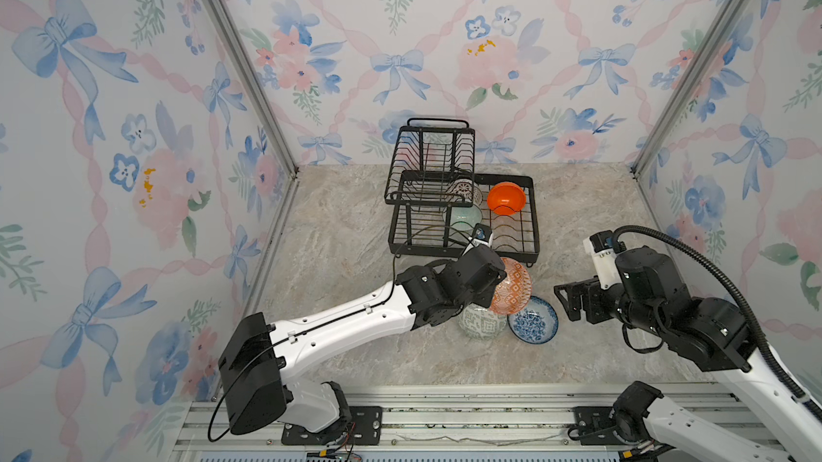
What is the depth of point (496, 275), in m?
0.563
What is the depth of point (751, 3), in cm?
82.4
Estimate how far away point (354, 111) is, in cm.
109.3
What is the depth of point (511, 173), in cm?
122.5
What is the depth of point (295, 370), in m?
0.421
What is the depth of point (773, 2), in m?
0.770
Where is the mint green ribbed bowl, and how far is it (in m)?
(463, 219), 1.064 m
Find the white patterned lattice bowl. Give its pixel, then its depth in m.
(460, 194), 0.805 m
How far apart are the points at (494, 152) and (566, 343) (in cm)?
63.7
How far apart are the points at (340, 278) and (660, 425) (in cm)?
76.0
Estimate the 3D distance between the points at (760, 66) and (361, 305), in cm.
97.6
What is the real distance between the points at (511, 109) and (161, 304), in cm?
96.6
